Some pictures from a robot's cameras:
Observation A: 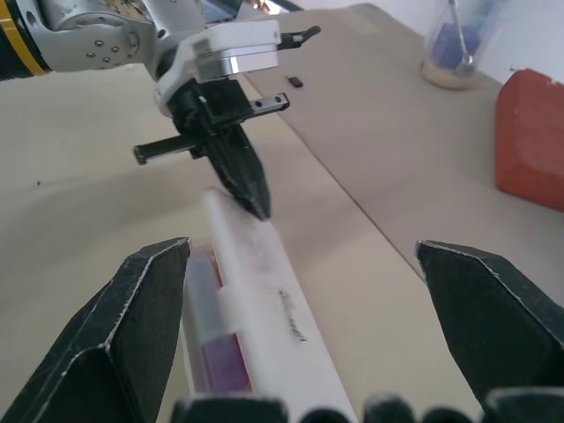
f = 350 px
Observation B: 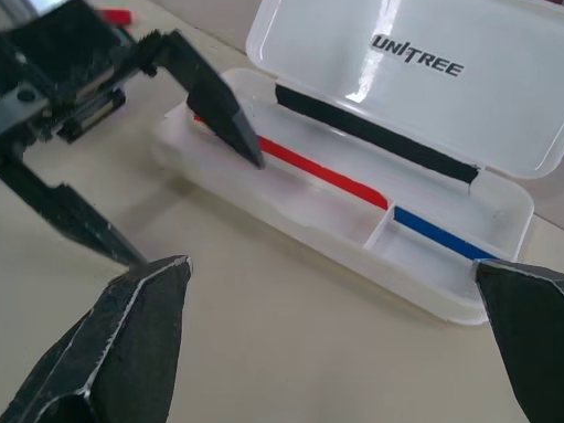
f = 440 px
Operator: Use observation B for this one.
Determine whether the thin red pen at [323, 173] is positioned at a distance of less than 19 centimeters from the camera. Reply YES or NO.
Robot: NO
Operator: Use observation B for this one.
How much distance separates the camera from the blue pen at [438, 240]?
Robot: About 22.4 centimeters
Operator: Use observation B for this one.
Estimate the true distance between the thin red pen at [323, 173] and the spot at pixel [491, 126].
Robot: About 9.6 centimeters
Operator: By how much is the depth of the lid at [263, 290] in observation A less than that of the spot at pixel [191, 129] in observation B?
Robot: 4.0 centimeters
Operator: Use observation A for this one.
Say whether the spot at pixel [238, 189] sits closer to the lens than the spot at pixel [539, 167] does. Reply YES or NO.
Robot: YES
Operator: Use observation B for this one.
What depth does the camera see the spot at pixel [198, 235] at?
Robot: About 22.0 centimeters
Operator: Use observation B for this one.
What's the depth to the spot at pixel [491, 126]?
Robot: About 23.7 centimeters
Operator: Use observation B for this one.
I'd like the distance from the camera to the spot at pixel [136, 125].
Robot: About 27.0 centimeters
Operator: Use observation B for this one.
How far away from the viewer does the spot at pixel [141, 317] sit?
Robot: About 7.3 centimeters
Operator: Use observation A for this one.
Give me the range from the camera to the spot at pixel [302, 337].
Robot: About 22.9 centimeters
